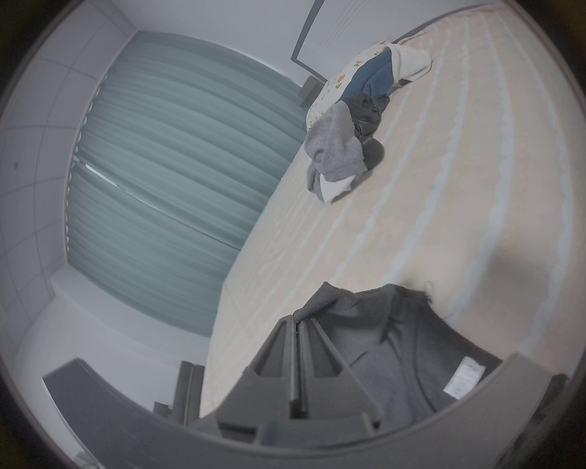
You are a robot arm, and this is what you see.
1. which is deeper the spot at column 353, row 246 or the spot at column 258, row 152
spot at column 258, row 152
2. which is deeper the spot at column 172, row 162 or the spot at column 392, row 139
spot at column 172, row 162
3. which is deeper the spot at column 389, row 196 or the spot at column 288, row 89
spot at column 288, row 89
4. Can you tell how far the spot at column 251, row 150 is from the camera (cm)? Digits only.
133.1
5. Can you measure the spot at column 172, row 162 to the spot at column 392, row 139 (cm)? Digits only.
168.3
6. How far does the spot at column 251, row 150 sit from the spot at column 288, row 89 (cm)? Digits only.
76.6
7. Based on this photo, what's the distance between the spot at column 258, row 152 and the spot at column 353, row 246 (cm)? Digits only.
142.5
